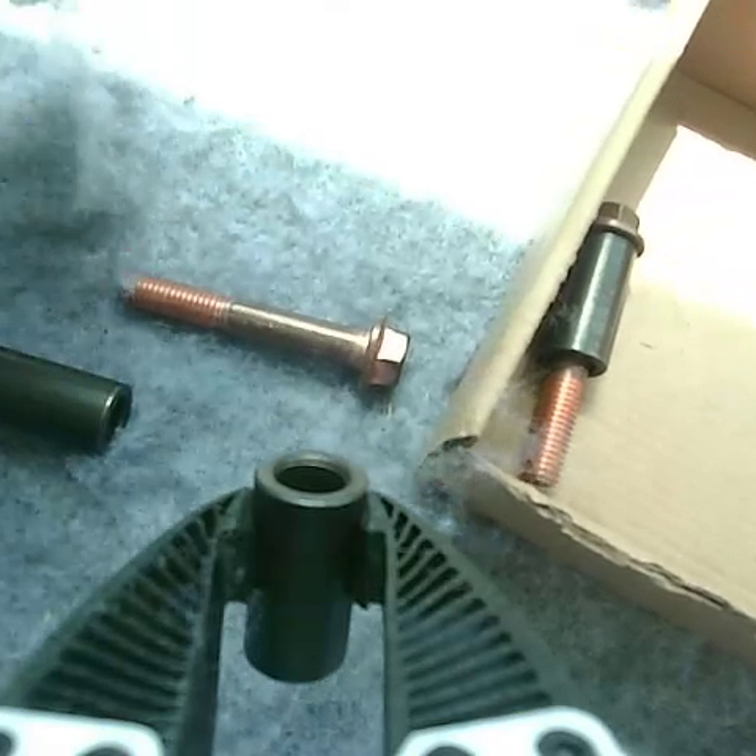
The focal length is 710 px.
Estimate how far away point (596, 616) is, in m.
0.174
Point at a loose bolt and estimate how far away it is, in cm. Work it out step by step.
Location: (279, 329)
Edge pixels: (140, 277), (401, 364)
Size in pixels = √((401 - 140)² + (364 - 277)²) = 275 px
Actual size ≈ 7.0 cm
Distance from the camera = focal length · actual size / size in pixels = 710 · 7.0 / 275 = 18.1 cm
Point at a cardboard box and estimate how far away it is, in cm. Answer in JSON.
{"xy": [671, 474], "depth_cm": 18.3}
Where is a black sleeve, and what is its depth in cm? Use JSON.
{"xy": [306, 599], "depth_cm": 11.6}
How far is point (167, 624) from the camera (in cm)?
9.1
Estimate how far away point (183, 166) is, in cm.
19.7
